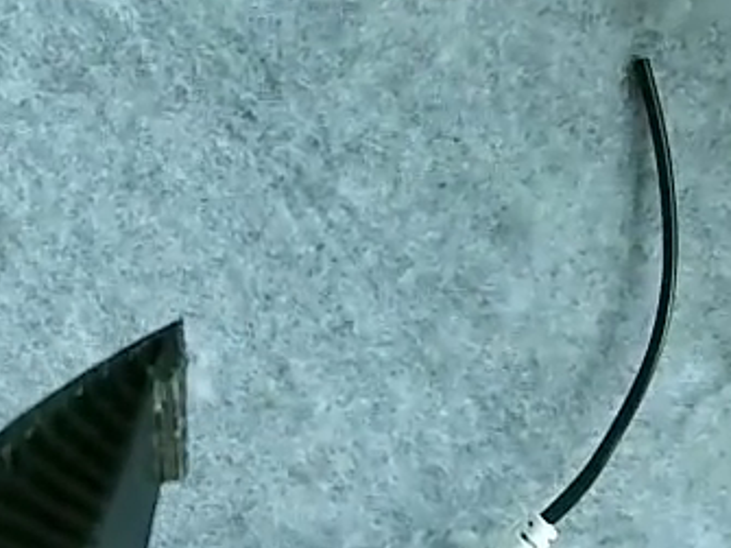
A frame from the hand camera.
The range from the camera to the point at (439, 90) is 242 mm.
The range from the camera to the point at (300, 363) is 257 mm.
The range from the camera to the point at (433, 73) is 240 mm.
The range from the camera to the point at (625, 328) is 276 mm.
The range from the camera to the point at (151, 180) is 233 mm.
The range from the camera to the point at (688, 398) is 288 mm.
